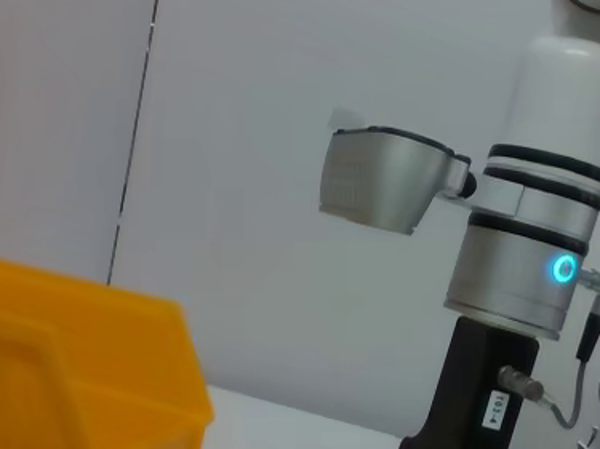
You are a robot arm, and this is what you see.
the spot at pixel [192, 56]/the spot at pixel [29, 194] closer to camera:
the spot at pixel [29, 194]
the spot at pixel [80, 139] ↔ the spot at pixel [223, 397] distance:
24.8 cm
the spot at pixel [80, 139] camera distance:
80.4 cm
